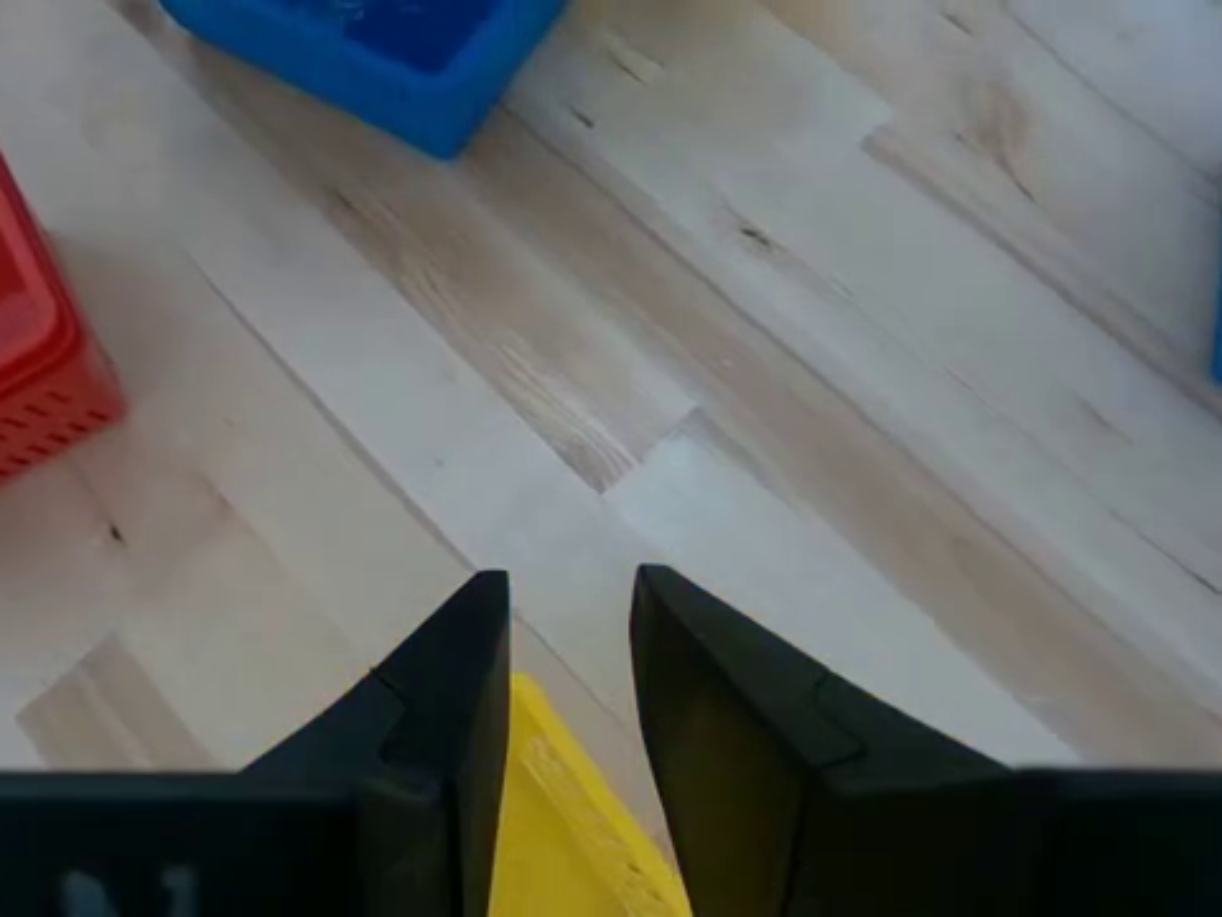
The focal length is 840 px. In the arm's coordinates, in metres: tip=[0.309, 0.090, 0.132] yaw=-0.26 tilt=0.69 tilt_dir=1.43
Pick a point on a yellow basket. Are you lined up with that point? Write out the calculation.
Yellow basket: pixel (579, 867)
Going straight down, the gripper lands at: (577, 681)
Error right in the picture ≈ -0.001 m
Error up in the picture ≈ -0.050 m
Picture right, in the arm's axes = (cos(yaw), sin(yaw)) = (cos(-0.26), sin(-0.26)) = (0.966, -0.257)
Picture up, in the arm's axes = (-sin(yaw), cos(yaw)) = (0.257, 0.966)
Move = error right · picture right + error up · picture up = -0.001 · (0.966, -0.257) + (-0.050) · (0.257, 0.966) = (-0.014, -0.048) m
Goal = tip + move = (0.309, 0.090) + (-0.014, -0.048) = (0.295, 0.042) m
Length of the move = √((-0.014)² + (-0.048)²) = 0.050 m
Lined up (within 0.02 m)? 0.050 ≥ 0.02, so no
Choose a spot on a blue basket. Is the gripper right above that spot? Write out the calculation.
Blue basket: pixel (426, 39)
Going straight down, the gripper lands at: (577, 681)
Error right in the picture ≈ -0.050 m
Error up in the picture ≈ 0.234 m
Picture right, in the arm's axes = (cos(yaw), sin(yaw)) = (cos(-0.26), sin(-0.26)) = (0.966, -0.257)
Picture up, in the arm's axes = (-sin(yaw), cos(yaw)) = (0.257, 0.966)
Move = error right · picture right + error up · picture up = -0.050 · (0.966, -0.257) + 0.234 · (0.257, 0.966) = (0.012, 0.239) m
Goal = tip + move = (0.309, 0.090) + (0.012, 0.239) = (0.321, 0.329) m
Length of the move = √(0.012² + 0.239²) = 0.239 m
Lined up (within 0.02 m)? 0.239 ≥ 0.02, so no
